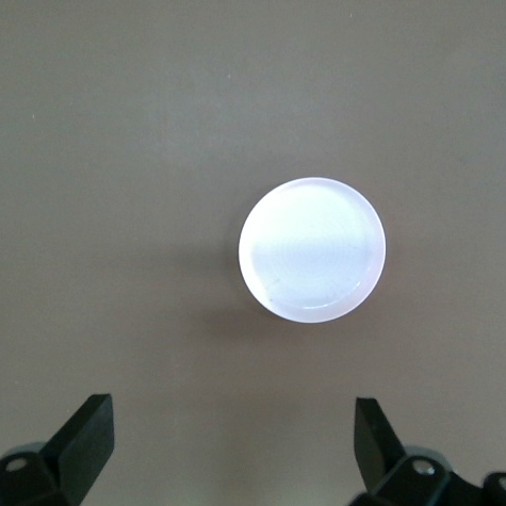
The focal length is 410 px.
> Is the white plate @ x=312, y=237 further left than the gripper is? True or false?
False
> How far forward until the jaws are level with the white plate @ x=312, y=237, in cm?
37.4 centimeters forward.
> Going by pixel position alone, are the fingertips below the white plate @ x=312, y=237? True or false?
True.
